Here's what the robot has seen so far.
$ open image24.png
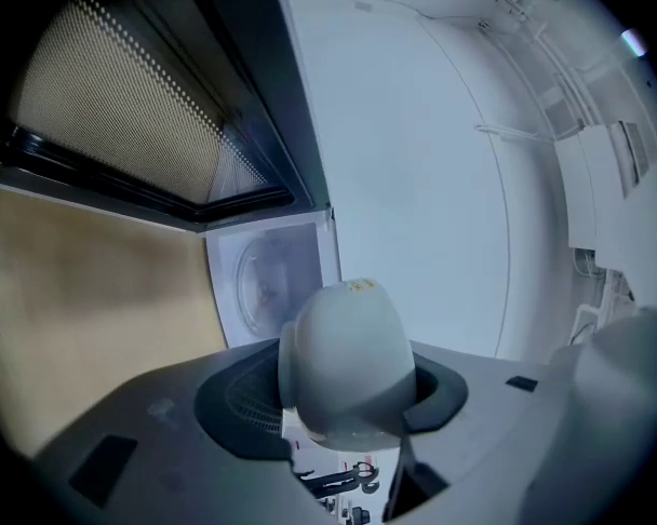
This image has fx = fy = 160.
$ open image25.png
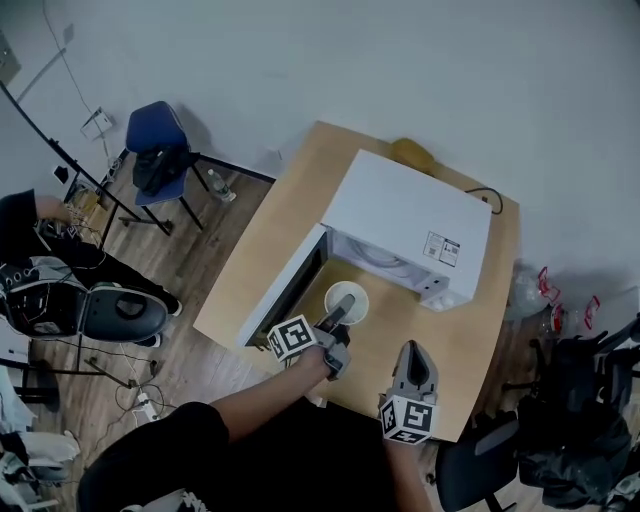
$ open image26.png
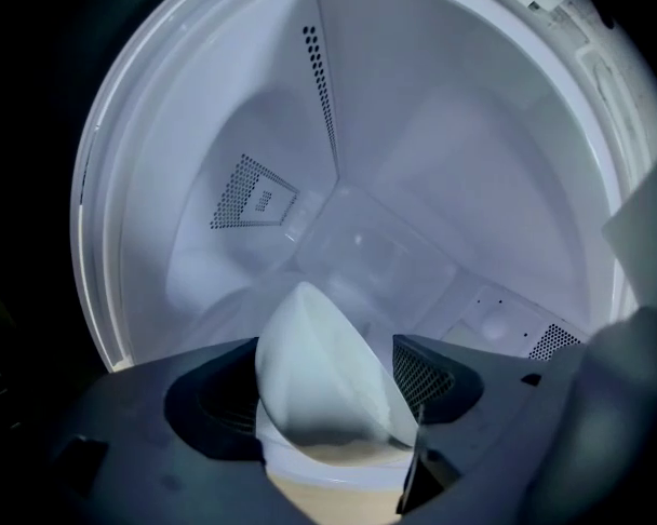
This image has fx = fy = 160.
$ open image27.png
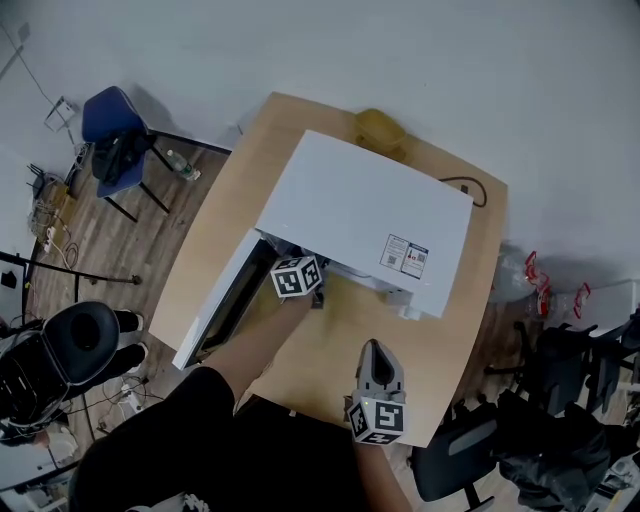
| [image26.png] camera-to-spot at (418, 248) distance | 26.6cm |
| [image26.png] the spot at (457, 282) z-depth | 24.5cm |
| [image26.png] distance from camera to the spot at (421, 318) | 28.1cm |
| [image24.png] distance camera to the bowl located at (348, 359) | 5.9cm |
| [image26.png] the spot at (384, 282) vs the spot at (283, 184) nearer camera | the spot at (283, 184) |
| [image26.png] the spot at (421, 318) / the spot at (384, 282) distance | 10.6cm |
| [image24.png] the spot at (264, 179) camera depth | 14.6cm |
